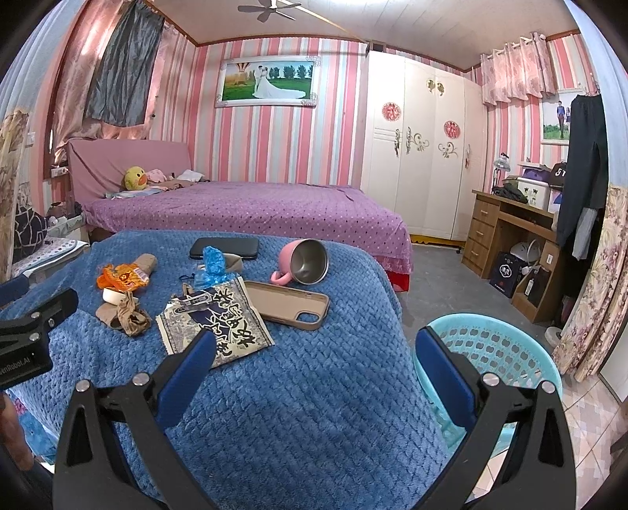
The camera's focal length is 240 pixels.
| Euclidean distance the turquoise basket @ (490, 352) to the dark printed packet @ (214, 321) (meters) | 0.445 |
| the turquoise basket @ (490, 352) depth from viewpoint (meters) | 0.323 |
| est. distance point (466, 143) to the pink mug @ (306, 262) (meters) | 2.805 |
